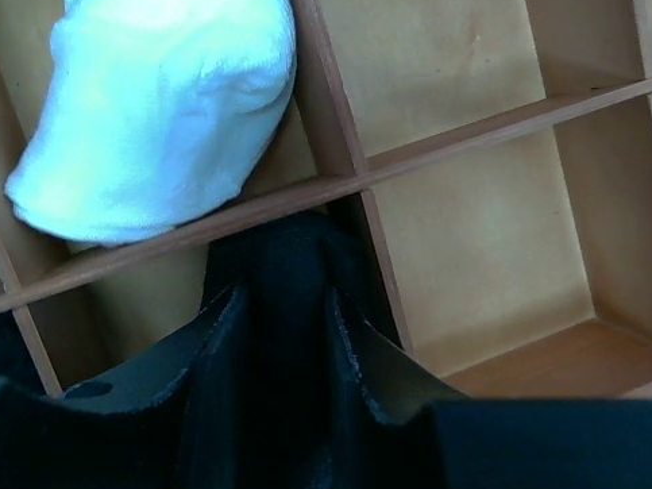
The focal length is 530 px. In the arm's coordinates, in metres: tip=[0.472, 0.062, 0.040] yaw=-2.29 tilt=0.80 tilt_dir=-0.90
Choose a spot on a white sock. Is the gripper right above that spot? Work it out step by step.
White sock: at (173, 39)
Where the gripper would land: (287, 294)
Error right in the picture ≈ -0.030 m
Error up in the picture ≈ 0.063 m
Picture right, in the arm's axes = (cos(yaw), sin(yaw)) = (cos(-2.29), sin(-2.29)) = (-0.659, -0.752)
Picture up, in the arm's axes = (-sin(yaw), cos(yaw)) = (0.752, -0.659)
Move = error right × picture right + error up × picture up = -0.030 × (-0.659, -0.752) + 0.063 × (0.752, -0.659) = (0.067, -0.019) m
Goal = tip + move = (0.472, 0.062) + (0.067, -0.019) = (0.539, 0.043) m
Length of the move = √(0.067² + (-0.019)²) = 0.070 m
Lined up (within 0.02 m)? 0.070 ≥ 0.02, so no
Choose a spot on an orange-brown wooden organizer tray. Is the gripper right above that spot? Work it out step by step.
Orange-brown wooden organizer tray: at (555, 120)
Where the gripper would land: (287, 294)
Error right in the picture ≈ 0.066 m
Error up in the picture ≈ 0.048 m
Picture right, in the arm's axes = (cos(yaw), sin(yaw)) = (cos(-2.29), sin(-2.29)) = (-0.659, -0.752)
Picture up, in the arm's axes = (-sin(yaw), cos(yaw)) = (0.752, -0.659)
Move = error right × picture right + error up × picture up = 0.066 × (-0.659, -0.752) + 0.048 × (0.752, -0.659) = (-0.007, -0.081) m
Goal = tip + move = (0.472, 0.062) + (-0.007, -0.081) = (0.465, -0.019) m
Length of the move = √((-0.007)² + (-0.081)²) = 0.081 m
Lined up (within 0.02 m)? 0.081 ≥ 0.02, so no
